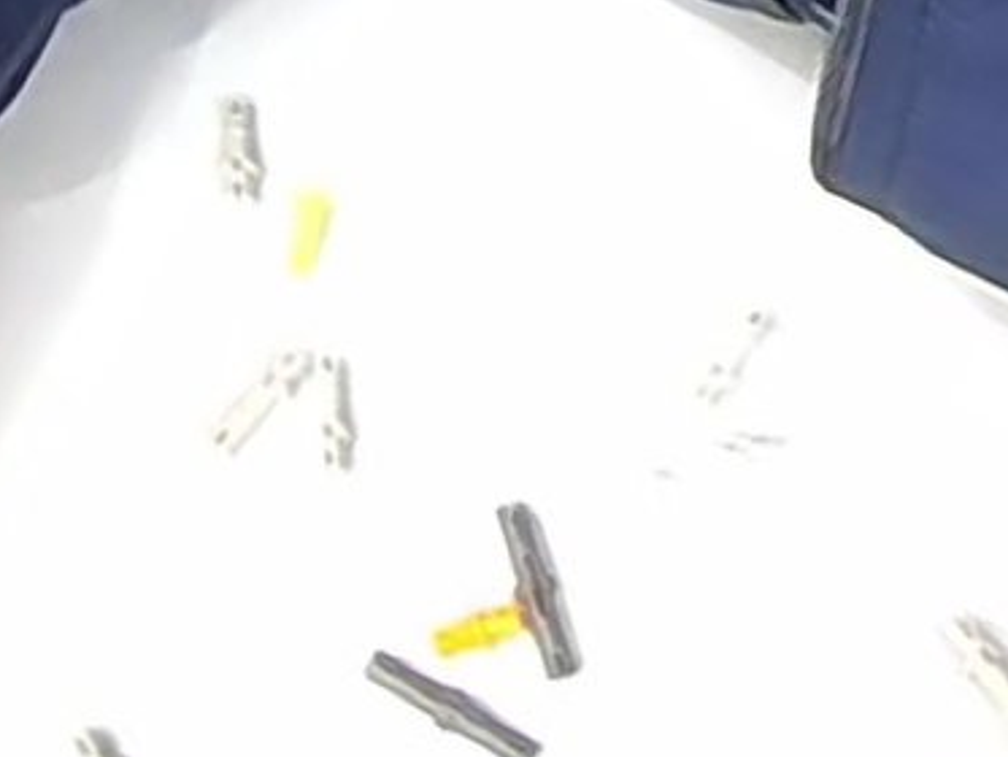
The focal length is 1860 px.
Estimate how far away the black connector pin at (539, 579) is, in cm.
25.2
